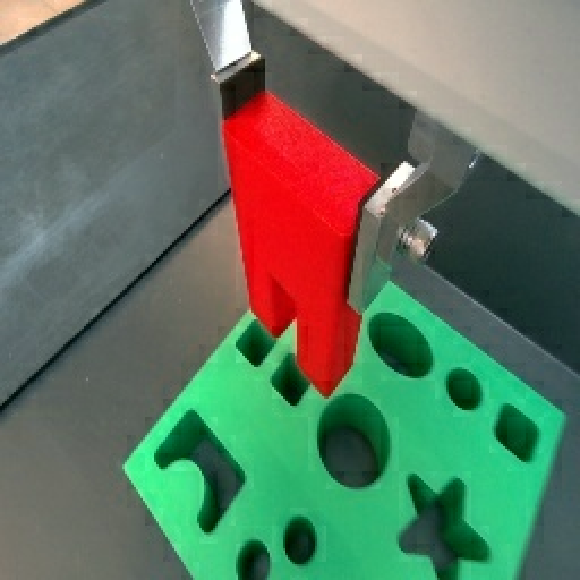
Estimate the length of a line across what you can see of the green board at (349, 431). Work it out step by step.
True span ≈ 29.8 cm
Edges: (150, 431), (560, 431)
Apparent span = 560 - 150 = 410 px
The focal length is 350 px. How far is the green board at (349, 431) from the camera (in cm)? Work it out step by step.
Depth = focal length * true span / apparent span = 350 * 29.8 / 410 = 25.4 cm
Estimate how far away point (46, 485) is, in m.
0.296
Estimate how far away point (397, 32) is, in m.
0.073
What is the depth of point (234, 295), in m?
0.376
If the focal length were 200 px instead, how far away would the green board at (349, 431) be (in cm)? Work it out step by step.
Depth = focal length * true span / apparent span = 200 * 29.8 / 410 = 14.5 cm
